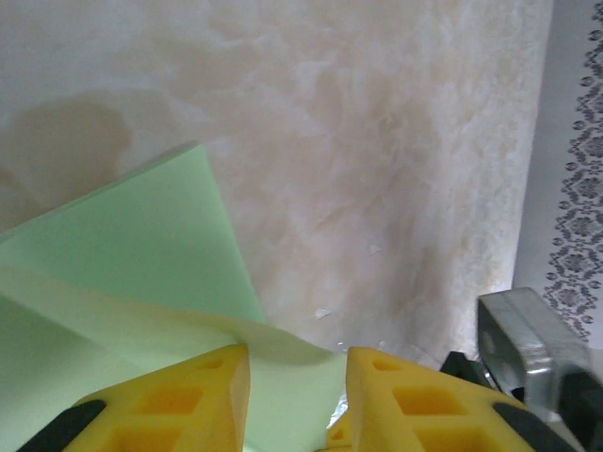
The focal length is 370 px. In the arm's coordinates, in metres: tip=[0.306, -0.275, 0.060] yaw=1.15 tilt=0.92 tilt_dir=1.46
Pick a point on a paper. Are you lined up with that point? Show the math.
Paper: at (80, 333)
Going straight down, the gripper lands at: (195, 317)
Error right in the picture ~ -0.033 m
Error up in the picture ~ 0.006 m, ignoring height (the point only appears below the landing spot because of the viewpoint)
Picture right, in the arm's axes = (cos(yaw), sin(yaw)) = (cos(1.15), sin(1.15)) = (0.408, 0.913)
Picture up, in the arm's axes = (-sin(yaw), cos(yaw)) = (-0.913, 0.408)
Move = error right * picture right + error up * picture up = -0.033 * (0.408, 0.913) + 0.006 * (-0.913, 0.408) = (-0.019, -0.028) m
Goal = tip + move = (0.306, -0.275) + (-0.019, -0.028) = (0.287, -0.303) m
Length of the move = sqrt((-0.019)**2 + (-0.028)**2) = 0.034 m
Lined up (within 0.02 m)? 0.034 >= 0.02, so no
